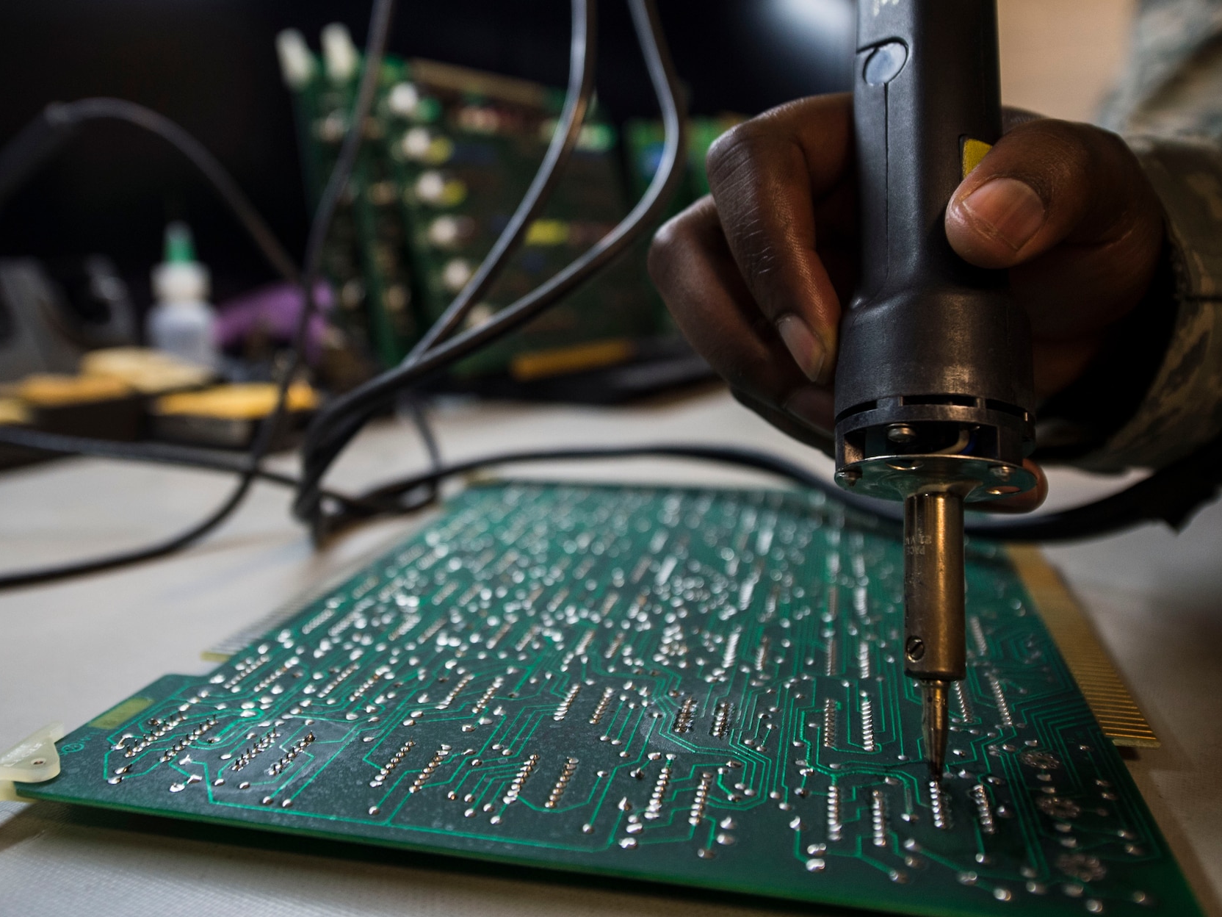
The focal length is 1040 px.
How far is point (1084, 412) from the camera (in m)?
0.289
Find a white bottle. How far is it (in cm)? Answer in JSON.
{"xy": [181, 303], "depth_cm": 61.8}
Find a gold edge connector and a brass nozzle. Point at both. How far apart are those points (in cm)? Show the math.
Gold edge connector: at (1083, 652), depth ≈ 26.2 cm
Brass nozzle: at (933, 611), depth ≈ 18.8 cm
Difference in the image plane ≈ 5.6 cm
Depth difference = 26.2 - 18.8 = 7.4 cm
Distance = √(difference in the image plane² + depth difference²) = √(5.6² + 7.4²) = 9.3 cm
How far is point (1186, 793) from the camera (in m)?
0.212
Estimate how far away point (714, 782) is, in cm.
20.4
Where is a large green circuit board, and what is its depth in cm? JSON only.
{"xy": [662, 721], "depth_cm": 22.5}
